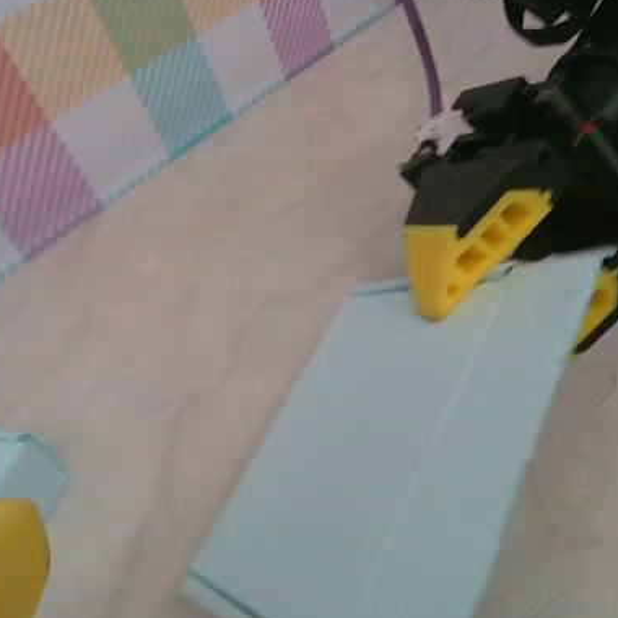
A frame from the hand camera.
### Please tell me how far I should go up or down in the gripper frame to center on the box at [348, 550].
Shift 8.9 centimetres down.

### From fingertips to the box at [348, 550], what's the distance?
11.8 centimetres, roughly.

